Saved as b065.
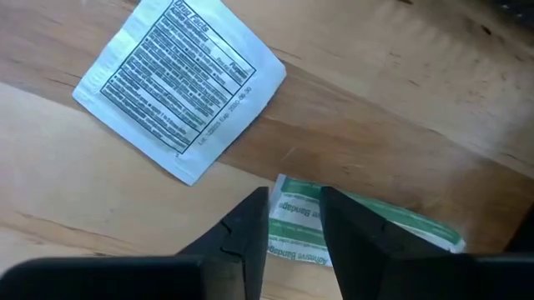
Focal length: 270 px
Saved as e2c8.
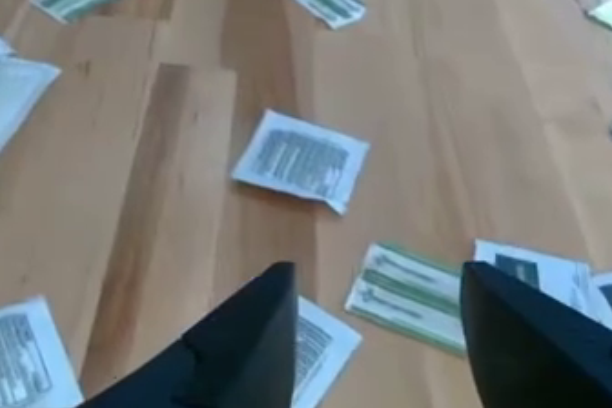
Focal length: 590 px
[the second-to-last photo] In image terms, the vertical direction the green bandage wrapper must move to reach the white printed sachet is up.
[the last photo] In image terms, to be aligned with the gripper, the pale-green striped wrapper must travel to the left.
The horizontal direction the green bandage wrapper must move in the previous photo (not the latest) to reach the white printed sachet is left.
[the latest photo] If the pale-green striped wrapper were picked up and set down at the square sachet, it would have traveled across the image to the left.
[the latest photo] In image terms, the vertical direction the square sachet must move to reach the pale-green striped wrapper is down.
